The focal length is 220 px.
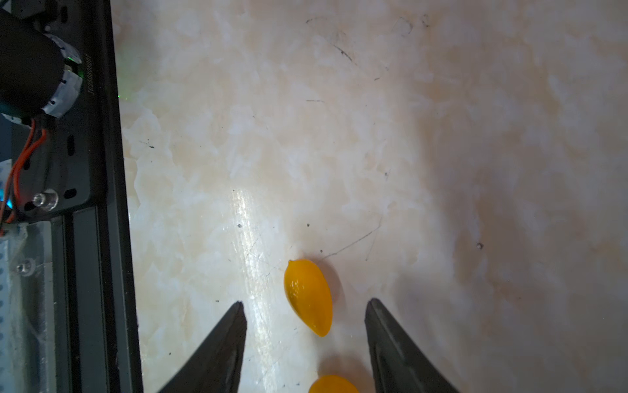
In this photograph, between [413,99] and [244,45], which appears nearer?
[413,99]

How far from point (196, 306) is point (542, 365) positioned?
0.672 ft

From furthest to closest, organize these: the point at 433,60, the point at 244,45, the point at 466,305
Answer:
1. the point at 244,45
2. the point at 433,60
3. the point at 466,305

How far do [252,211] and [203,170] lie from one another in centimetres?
4.8

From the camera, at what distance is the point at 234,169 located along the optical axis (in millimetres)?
158

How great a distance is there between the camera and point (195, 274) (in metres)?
0.152

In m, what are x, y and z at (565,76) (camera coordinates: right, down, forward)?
(0.160, -0.065, 0.136)

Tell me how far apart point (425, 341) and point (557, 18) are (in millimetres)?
206

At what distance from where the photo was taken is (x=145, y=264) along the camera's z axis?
15.8cm

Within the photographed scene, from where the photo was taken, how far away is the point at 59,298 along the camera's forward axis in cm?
16.2

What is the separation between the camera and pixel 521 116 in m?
0.136

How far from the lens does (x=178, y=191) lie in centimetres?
16.2

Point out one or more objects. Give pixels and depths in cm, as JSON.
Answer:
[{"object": "black frame rail", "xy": [84, 237], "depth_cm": 16.6}]

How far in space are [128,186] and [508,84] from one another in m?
0.273

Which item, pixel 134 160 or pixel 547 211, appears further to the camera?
pixel 134 160

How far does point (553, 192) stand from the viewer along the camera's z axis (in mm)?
128

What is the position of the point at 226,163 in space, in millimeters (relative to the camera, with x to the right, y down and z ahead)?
(-58, -18, 159)

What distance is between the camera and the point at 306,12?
0.166m
